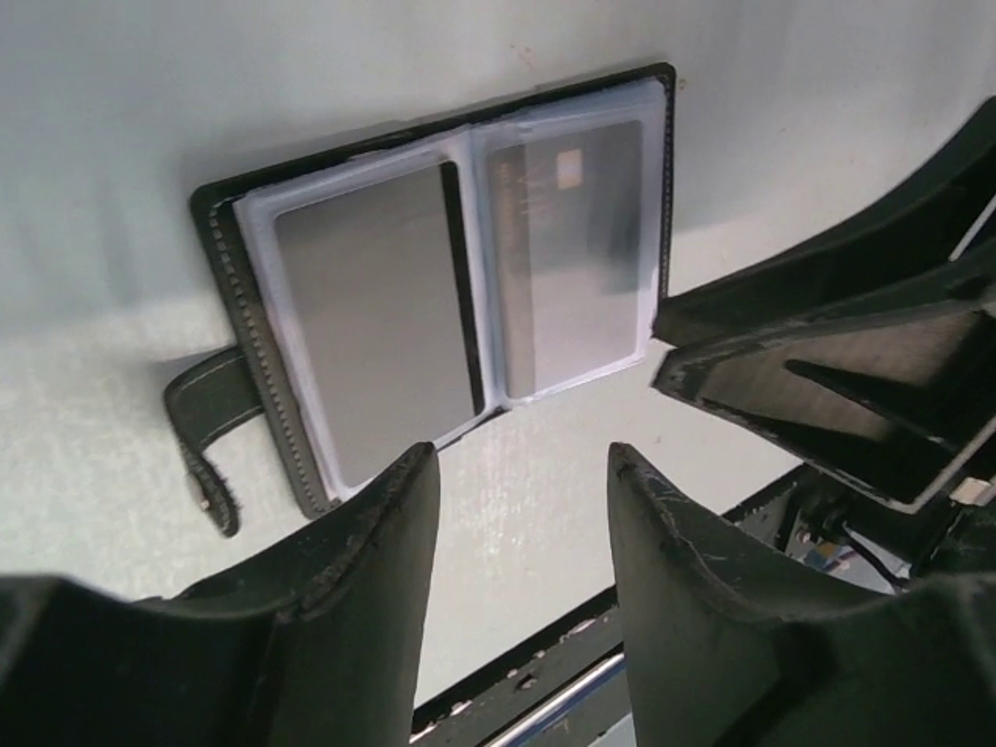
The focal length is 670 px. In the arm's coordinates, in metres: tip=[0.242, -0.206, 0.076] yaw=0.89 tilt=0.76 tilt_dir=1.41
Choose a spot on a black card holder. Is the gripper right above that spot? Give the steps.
Black card holder: pixel (237, 385)
Where the gripper would land: (385, 354)
Offset right in the picture ≈ -0.040 m
Offset up in the picture ≈ 0.004 m
Picture right, in the arm's axes = (cos(yaw), sin(yaw)) = (cos(0.89), sin(0.89)) = (0.629, 0.777)
Picture up, in the arm's axes = (-sin(yaw), cos(yaw)) = (-0.777, 0.629)
Move = offset right · picture right + offset up · picture up = -0.040 · (0.629, 0.777) + 0.004 · (-0.777, 0.629) = (-0.028, -0.029) m
New position = tip + move = (0.242, -0.206) + (-0.028, -0.029) = (0.214, -0.235) m
Length of the move = √((-0.028)² + (-0.029)²) = 0.040 m
Lined up (within 0.02 m)? 0.040 ≥ 0.02, so no
